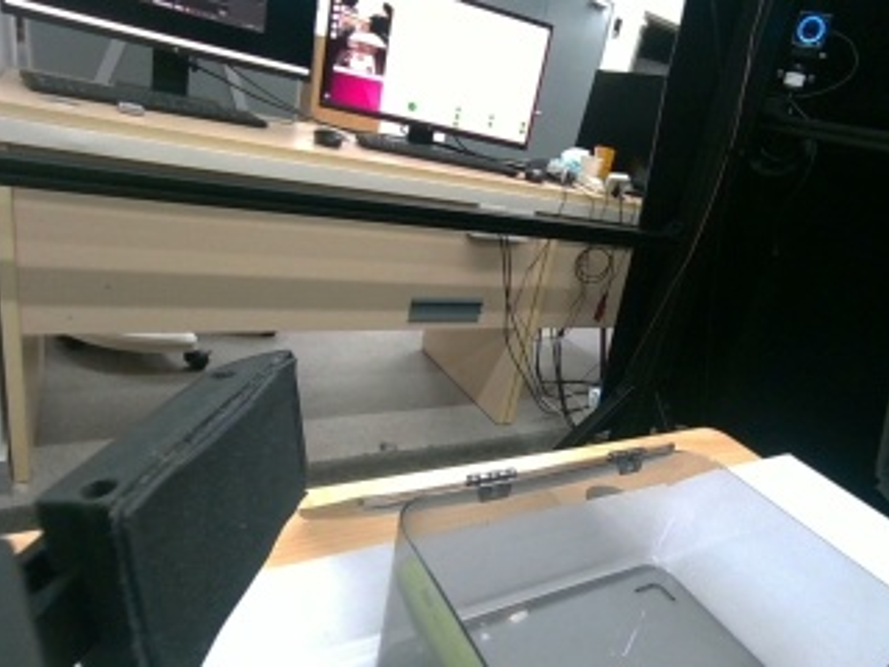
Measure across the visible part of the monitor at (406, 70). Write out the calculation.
Real span: about 60.5 cm
Edge pixels: (323, 68), (540, 75)
Span in pixels = sqrt((540 - 323)^2 + (75 - 68)^2) = 217 px
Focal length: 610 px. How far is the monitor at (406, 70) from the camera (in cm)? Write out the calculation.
Depth = focal length * real span / span in pixels = 610 * 60.5 / 217 = 170.1 cm
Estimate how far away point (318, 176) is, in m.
1.26
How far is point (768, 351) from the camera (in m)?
1.57
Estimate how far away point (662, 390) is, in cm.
166.4
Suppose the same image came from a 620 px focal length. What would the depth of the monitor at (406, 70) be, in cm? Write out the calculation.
Depth = focal length * real span / span in pixels = 620 * 60.5 / 217 = 172.9 cm
